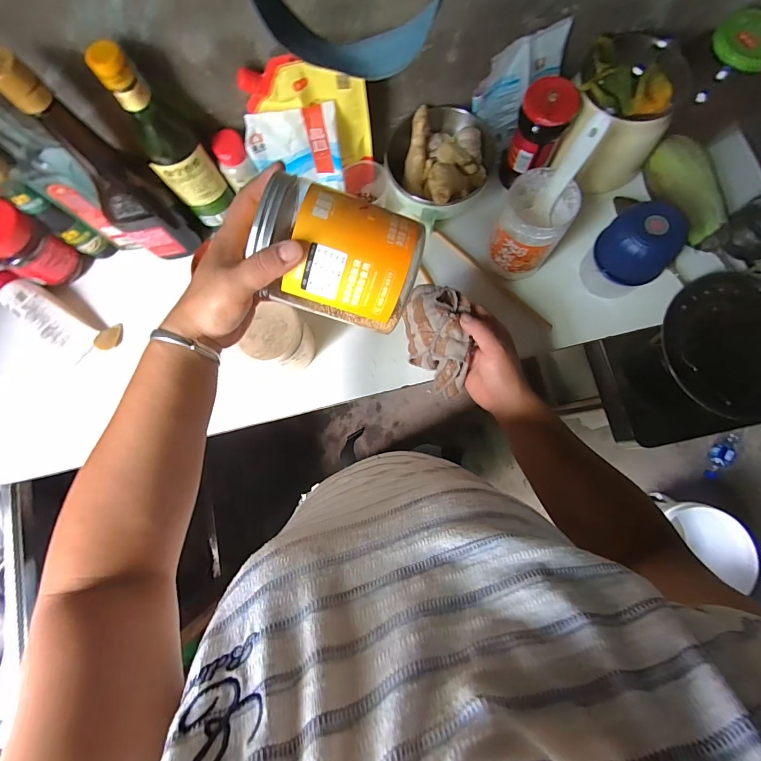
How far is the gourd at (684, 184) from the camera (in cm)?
50.9
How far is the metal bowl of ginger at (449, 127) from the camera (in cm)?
52.4
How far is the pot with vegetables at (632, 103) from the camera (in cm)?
50.1
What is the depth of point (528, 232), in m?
0.456
